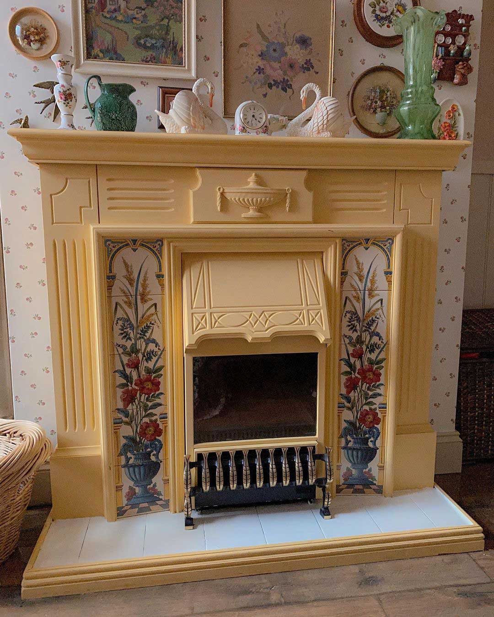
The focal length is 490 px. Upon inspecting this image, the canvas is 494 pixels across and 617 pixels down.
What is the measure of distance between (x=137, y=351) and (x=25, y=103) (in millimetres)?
1140

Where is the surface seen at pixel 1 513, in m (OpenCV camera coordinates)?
(-0.89, 0.74, 1.77)

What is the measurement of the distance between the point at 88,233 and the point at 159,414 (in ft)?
2.54

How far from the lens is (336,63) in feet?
7.27

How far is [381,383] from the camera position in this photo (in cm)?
212

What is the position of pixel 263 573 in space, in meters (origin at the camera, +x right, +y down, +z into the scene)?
(0.06, 0.98, 1.80)

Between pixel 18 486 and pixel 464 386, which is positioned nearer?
pixel 18 486

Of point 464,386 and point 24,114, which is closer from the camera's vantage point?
point 24,114

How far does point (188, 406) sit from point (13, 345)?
2.86ft

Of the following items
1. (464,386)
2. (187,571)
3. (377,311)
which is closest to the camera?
(187,571)

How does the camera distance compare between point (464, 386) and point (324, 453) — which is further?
point (464, 386)

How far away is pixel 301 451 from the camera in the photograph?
2.04 metres

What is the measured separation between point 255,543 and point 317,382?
26.1 inches

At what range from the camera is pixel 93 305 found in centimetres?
192

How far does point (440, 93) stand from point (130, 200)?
5.11 ft

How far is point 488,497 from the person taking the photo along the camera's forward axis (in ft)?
7.59

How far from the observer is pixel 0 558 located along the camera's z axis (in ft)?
6.04

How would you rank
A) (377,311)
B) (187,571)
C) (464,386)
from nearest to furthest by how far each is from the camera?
1. (187,571)
2. (377,311)
3. (464,386)

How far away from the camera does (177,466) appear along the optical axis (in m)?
2.02

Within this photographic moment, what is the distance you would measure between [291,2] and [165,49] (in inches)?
23.5

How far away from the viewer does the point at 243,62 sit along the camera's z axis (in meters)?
2.14

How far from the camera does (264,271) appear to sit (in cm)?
195

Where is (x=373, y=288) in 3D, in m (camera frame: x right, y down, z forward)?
(0.53, -0.08, 2.05)
